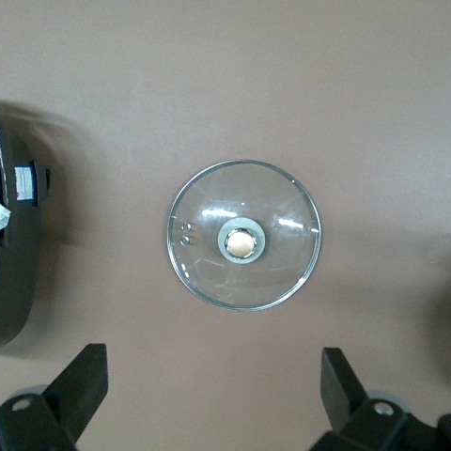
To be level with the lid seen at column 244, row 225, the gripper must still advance 37.6 cm.
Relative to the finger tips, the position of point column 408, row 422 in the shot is lower.
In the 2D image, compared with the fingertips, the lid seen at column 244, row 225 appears higher.
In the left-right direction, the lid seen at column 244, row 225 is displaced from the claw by 2.0 cm right.
